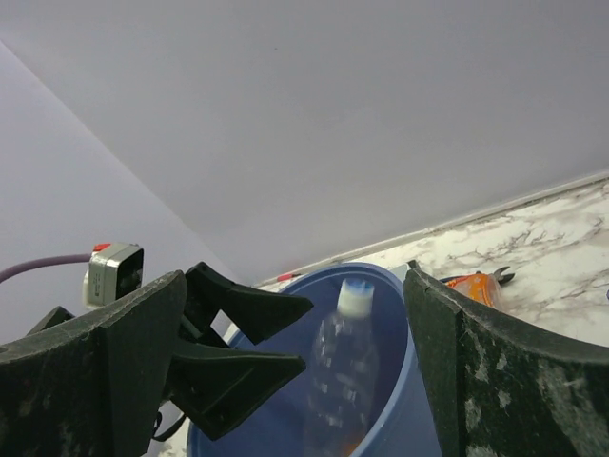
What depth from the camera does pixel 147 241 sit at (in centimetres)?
100.7

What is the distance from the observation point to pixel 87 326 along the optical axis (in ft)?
0.30

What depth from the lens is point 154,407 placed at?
4.73 inches

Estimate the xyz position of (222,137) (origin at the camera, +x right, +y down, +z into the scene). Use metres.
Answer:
(-0.202, -0.222, 0.884)

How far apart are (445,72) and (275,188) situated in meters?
0.46

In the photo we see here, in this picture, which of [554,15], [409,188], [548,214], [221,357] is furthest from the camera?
[409,188]

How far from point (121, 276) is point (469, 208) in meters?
0.71

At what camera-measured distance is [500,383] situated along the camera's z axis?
0.248ft

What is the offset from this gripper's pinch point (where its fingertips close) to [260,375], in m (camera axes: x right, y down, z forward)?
(-0.028, 0.083, 0.116)

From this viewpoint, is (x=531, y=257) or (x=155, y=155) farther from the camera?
(x=155, y=155)

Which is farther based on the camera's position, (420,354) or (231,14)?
(231,14)

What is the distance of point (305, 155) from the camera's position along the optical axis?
0.84 m

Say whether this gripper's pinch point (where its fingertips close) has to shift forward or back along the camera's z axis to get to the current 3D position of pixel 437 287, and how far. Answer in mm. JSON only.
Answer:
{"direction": "back", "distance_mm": 30}

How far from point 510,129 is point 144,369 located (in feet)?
2.42

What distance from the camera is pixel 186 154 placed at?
951 millimetres

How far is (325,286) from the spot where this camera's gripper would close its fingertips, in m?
0.29

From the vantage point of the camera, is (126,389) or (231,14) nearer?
(126,389)

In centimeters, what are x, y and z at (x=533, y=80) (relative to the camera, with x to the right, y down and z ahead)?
(37.5, -25.0, 61.2)

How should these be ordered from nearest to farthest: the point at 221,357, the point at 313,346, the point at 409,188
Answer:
the point at 221,357
the point at 313,346
the point at 409,188

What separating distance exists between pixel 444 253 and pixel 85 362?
0.74 meters

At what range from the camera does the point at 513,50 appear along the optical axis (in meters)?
0.59

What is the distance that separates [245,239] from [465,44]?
733 mm

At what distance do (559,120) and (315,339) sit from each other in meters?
0.57

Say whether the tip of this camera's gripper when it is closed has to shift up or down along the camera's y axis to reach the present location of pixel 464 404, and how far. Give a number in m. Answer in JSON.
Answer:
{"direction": "down", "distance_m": 0.024}

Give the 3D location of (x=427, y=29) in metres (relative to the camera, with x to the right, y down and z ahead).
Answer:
(0.200, -0.336, 0.613)

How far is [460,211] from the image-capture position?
2.662 ft

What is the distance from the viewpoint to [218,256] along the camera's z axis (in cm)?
117.6
